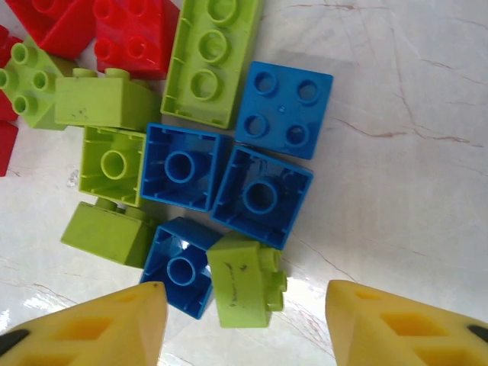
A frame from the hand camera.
1. The lime green brick at <242, 280> closer than 10 mm to the fingertips? Write 1 for yes and 0 for no.
0
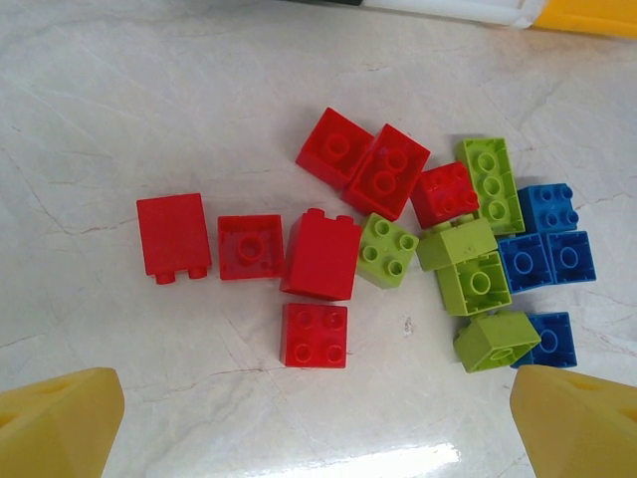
2. The red square brick at <316, 336> closer than 200 mm to the fingertips? Write 1 for yes and 0 for no.
1
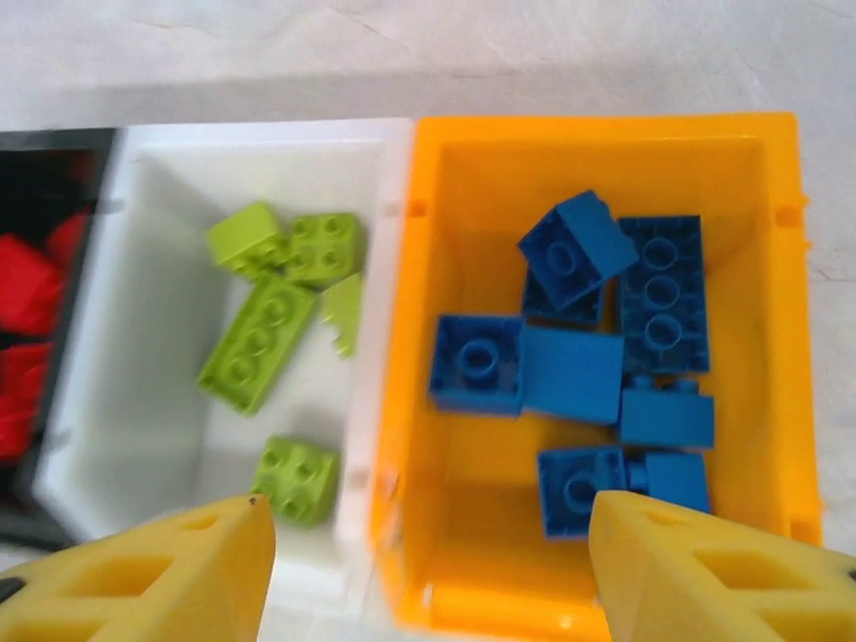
3. The orange bin at <603, 127> closer than 70 mm to the fingertips? Write 1 for yes and 0 for no.
0
